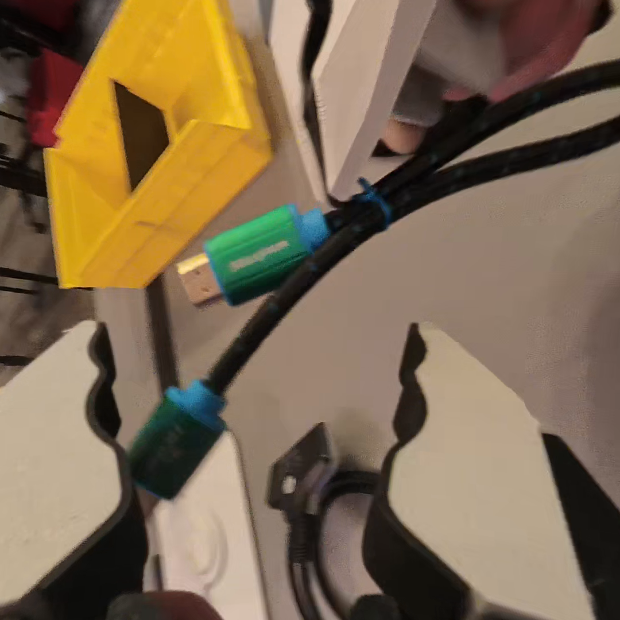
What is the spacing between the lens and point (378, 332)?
36.6 centimetres

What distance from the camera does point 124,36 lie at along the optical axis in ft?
1.683

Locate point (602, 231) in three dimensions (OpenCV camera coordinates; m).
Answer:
(0.159, -0.040, 0.284)

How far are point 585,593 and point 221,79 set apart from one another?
1.895 feet

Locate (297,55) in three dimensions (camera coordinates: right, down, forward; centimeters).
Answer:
(-0.5, -6.5, 12.8)

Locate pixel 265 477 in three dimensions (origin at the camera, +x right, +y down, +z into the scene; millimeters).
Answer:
(-45, 161, 421)

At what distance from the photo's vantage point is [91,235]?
587mm

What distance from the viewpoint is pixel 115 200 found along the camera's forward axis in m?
0.644

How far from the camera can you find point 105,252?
19.45 inches

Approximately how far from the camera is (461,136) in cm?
12.2

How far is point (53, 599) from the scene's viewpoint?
0.177ft

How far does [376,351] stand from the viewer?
365 mm

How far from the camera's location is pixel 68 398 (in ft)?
0.287

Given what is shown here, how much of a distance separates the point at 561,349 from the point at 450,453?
236 mm
